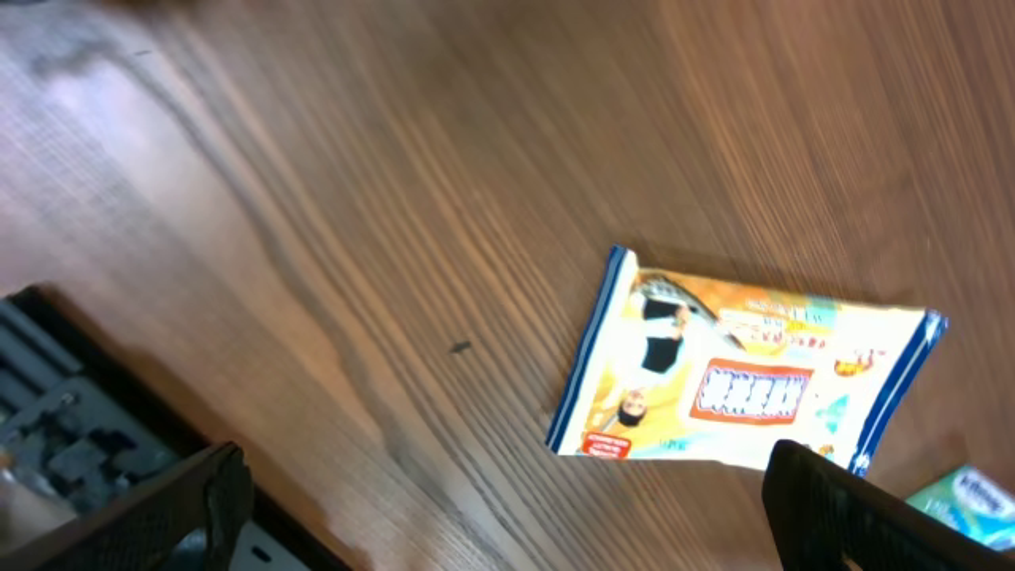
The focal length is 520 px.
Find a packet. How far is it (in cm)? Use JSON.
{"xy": [723, 367], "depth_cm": 30.2}
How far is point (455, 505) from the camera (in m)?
0.359
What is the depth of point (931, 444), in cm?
38.8
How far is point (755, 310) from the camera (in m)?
0.300
